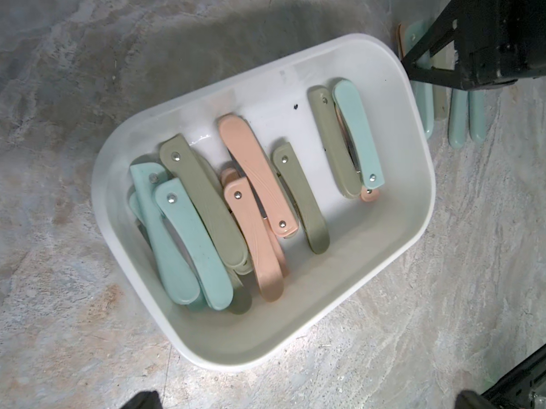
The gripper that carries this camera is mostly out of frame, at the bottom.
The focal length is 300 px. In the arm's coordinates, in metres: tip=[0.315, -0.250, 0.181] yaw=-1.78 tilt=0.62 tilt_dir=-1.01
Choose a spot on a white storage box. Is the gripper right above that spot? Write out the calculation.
White storage box: pixel (221, 340)
Going straight down, the gripper lands at: (214, 296)
Offset right in the image ≈ 0.002 m
Offset up in the image ≈ -0.028 m
Image right, in the arm's axes = (cos(yaw), sin(yaw)) = (cos(-1.78), sin(-1.78)) = (-0.208, -0.978)
Image up, in the arm's axes = (-sin(yaw), cos(yaw)) = (0.978, -0.208)
Move = offset right × image right + offset up × image up = 0.002 × (-0.208, -0.978) + (-0.028) × (0.978, -0.208) = (-0.028, 0.004) m
Goal = tip + move = (0.315, -0.250) + (-0.028, 0.004) = (0.287, -0.246) m
Distance to move = √((-0.028)² + 0.004²) = 0.028 m
Lined up (within 0.02 m)? 0.028 ≥ 0.02, so no
